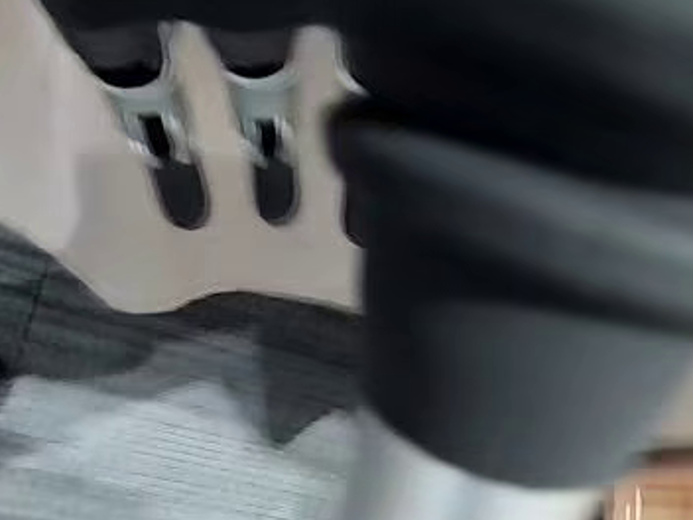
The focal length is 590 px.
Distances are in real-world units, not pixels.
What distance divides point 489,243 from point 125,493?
603 millimetres

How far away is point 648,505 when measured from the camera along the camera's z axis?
2.050 ft

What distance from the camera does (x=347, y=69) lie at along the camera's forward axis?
6.2 cm

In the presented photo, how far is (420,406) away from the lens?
6.3 centimetres

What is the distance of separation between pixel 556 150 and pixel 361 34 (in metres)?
0.02

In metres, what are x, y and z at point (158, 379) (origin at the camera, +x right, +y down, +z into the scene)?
(-0.196, 0.124, 0.596)

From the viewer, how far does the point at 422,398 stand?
2.46 inches

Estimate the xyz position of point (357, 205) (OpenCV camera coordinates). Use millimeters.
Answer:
(1, -5, 60)

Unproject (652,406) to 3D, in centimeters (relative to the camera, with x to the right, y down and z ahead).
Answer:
(2.9, 1.4, 5.8)

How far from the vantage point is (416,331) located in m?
0.06

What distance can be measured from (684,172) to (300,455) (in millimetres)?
629

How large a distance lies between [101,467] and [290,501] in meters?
0.20

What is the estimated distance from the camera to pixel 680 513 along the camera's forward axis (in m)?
0.59

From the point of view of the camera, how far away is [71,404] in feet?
1.82

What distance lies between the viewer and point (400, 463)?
0.06 meters

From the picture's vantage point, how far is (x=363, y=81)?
0.195 ft

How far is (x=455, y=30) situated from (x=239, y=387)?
613 millimetres
